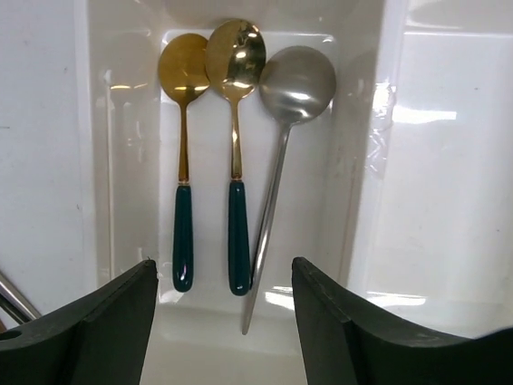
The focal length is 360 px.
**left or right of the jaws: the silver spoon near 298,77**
right

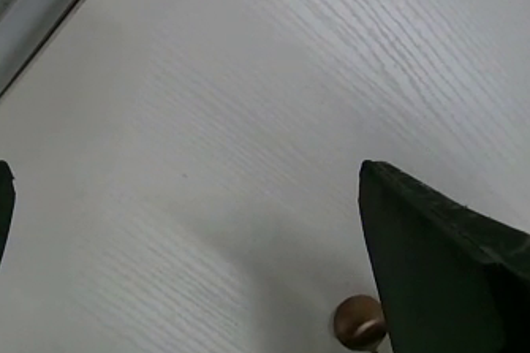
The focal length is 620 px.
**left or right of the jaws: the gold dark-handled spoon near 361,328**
right

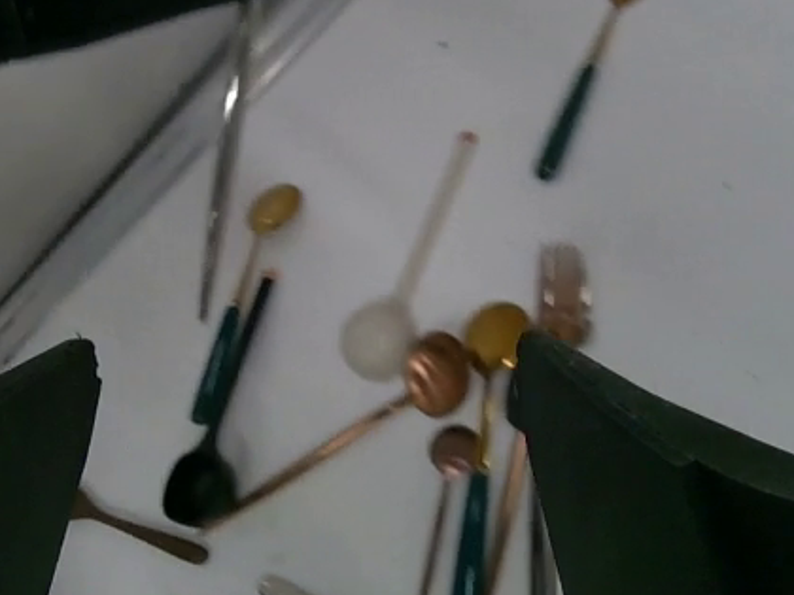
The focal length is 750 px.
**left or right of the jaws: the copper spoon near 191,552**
left

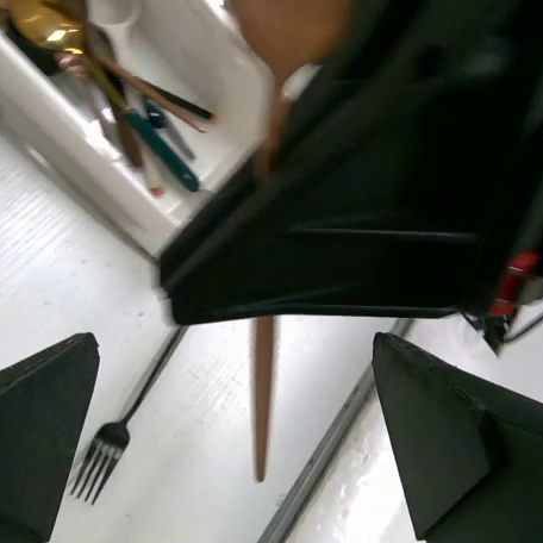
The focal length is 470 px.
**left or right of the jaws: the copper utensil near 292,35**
right

